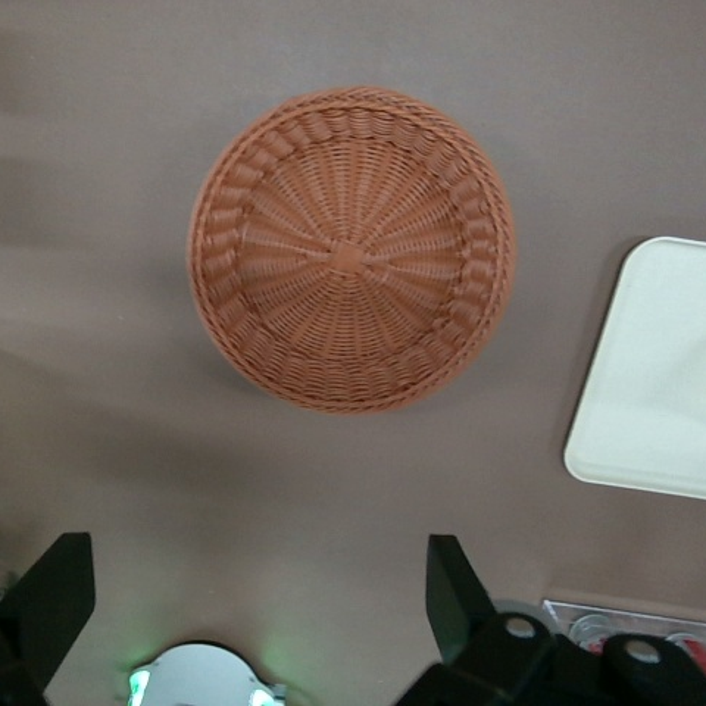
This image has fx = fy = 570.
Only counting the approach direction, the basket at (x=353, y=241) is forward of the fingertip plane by 40.9 cm.
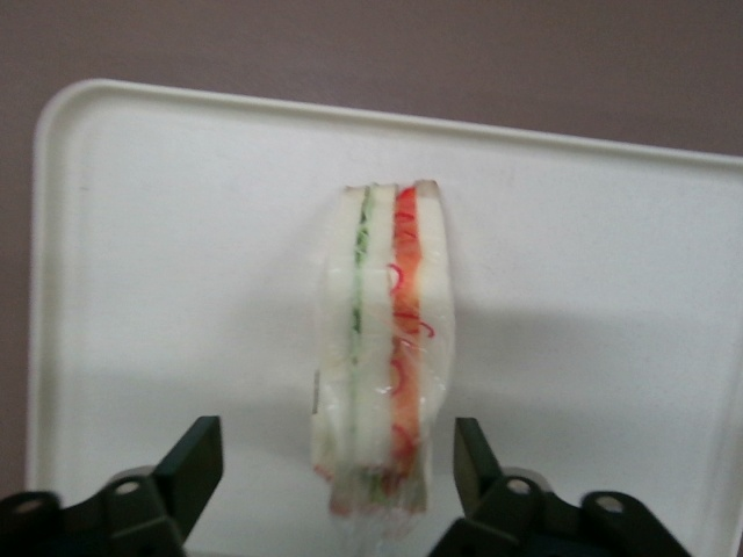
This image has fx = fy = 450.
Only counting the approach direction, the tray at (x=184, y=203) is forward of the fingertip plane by 8.1 cm.
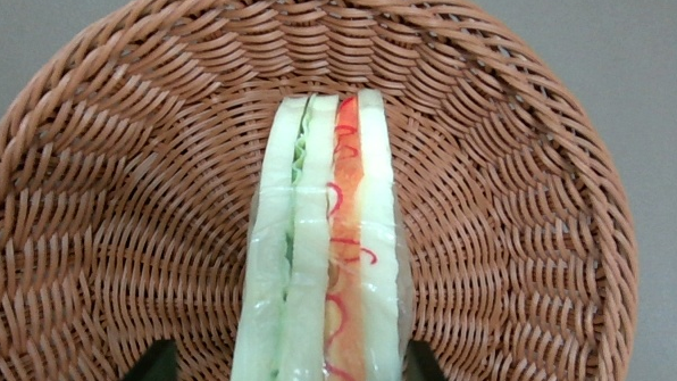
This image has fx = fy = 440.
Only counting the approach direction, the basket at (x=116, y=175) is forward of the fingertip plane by 6.6 cm.
